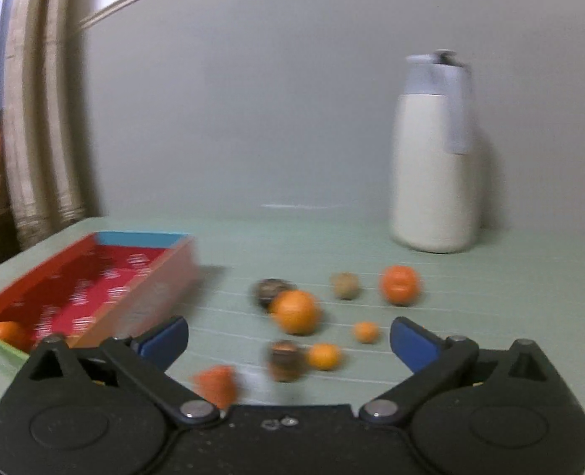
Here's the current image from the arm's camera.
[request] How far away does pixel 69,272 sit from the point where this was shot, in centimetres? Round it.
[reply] Roughly 32 cm from the viewpoint.
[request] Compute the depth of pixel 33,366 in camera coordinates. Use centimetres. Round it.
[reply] That's 6 cm.
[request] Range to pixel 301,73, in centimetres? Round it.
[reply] Its depth is about 47 cm.
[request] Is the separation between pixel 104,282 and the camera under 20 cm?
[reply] Nope.
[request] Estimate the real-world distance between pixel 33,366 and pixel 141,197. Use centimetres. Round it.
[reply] It comes to 66 cm.
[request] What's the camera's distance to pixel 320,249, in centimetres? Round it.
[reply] It's 42 cm away.
